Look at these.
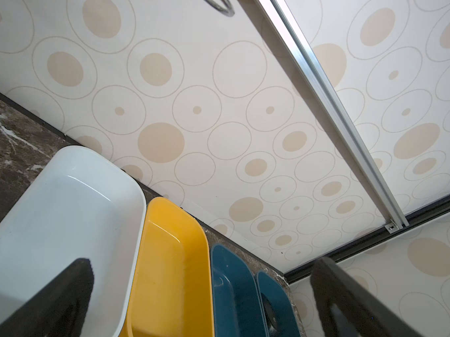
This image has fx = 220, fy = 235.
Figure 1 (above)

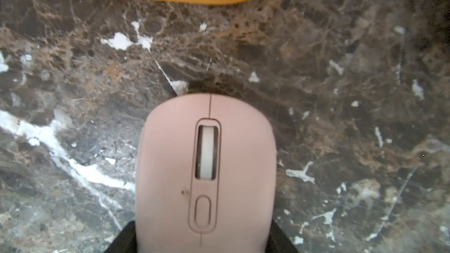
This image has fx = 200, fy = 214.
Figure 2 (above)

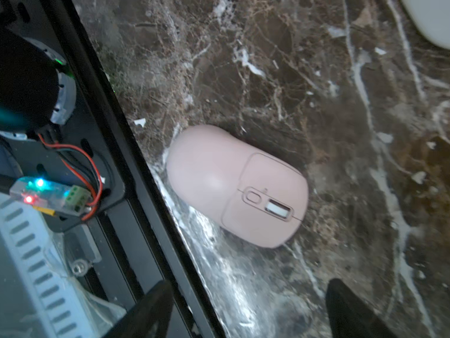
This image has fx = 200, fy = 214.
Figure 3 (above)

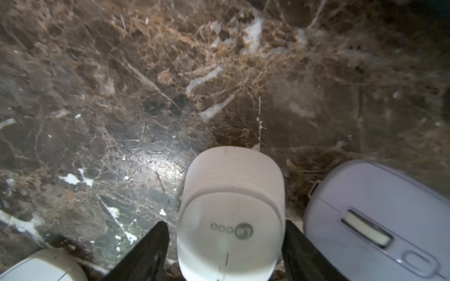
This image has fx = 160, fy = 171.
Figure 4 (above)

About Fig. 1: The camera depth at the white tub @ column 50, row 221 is thirty-two centimetres.
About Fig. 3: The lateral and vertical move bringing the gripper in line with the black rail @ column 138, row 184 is nine centimetres left and one centimetre up.
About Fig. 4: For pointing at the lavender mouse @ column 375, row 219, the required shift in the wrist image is up.
